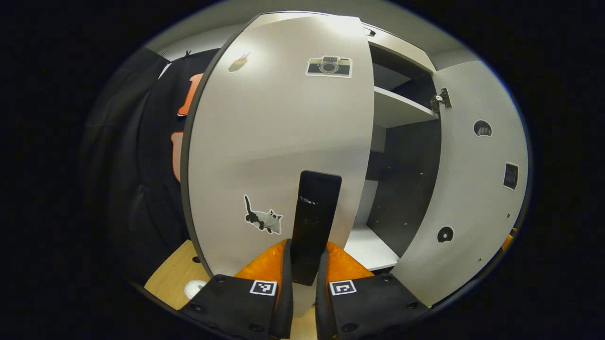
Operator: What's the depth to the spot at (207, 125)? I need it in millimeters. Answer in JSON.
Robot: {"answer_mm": 166}
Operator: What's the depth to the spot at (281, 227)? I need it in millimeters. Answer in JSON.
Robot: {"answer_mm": 167}
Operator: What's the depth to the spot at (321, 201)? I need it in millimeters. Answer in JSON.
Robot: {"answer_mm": 110}
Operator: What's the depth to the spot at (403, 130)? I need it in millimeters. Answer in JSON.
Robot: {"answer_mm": 380}
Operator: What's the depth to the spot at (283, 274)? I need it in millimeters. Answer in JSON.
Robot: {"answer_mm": 80}
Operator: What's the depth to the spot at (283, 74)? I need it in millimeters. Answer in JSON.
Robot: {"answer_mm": 143}
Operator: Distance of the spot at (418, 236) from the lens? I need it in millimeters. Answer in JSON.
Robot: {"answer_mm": 247}
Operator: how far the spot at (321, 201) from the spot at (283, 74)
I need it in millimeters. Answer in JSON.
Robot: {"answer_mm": 164}
